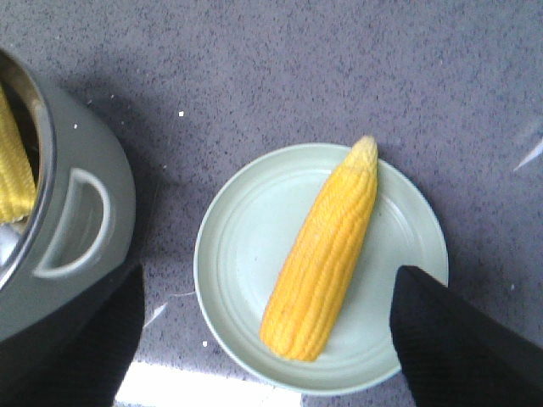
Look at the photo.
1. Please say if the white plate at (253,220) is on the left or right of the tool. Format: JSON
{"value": "left"}
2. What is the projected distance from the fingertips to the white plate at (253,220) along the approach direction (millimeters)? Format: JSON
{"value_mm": 233}
